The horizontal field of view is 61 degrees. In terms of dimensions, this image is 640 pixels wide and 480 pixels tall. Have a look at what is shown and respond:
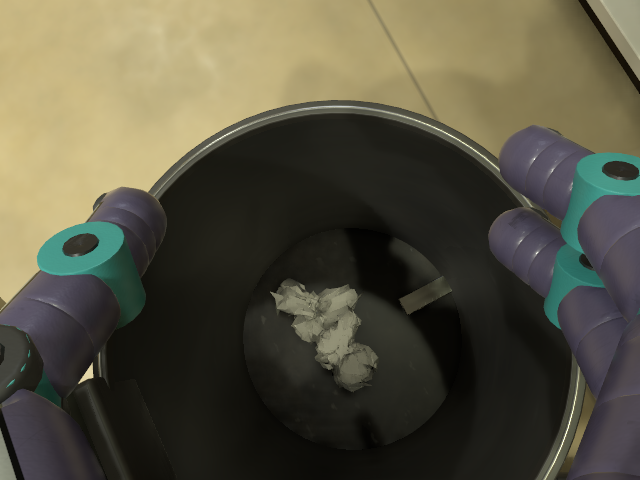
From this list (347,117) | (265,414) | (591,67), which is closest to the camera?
(347,117)

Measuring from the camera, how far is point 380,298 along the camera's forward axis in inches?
23.21

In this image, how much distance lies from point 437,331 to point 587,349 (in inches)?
19.66

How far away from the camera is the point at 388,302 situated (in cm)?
58.8

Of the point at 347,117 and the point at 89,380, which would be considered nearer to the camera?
the point at 89,380

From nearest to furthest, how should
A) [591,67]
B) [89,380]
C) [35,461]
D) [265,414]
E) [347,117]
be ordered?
[35,461] < [89,380] < [347,117] < [265,414] < [591,67]

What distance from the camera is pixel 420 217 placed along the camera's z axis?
0.46 m

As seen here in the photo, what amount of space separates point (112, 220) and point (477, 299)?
0.41m

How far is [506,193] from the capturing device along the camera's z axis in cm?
28.3

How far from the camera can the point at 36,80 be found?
0.70 metres

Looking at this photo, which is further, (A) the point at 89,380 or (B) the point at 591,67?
(B) the point at 591,67

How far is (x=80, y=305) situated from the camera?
3.53 inches

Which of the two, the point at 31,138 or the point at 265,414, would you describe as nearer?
the point at 265,414

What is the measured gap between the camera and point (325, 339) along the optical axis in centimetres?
56.3

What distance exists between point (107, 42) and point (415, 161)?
1.753 ft

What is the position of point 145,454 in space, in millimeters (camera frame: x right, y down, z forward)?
(-89, 110, 279)

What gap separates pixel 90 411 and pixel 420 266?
400 millimetres

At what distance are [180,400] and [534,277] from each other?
1.018 feet

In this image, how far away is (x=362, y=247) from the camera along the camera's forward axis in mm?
601

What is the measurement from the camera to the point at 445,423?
0.49 metres

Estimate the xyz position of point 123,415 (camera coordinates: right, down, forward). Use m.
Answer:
(-0.100, 0.089, 0.277)

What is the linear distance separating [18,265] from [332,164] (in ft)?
1.55

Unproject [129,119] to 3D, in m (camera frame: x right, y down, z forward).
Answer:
(-0.238, -0.151, 0.682)
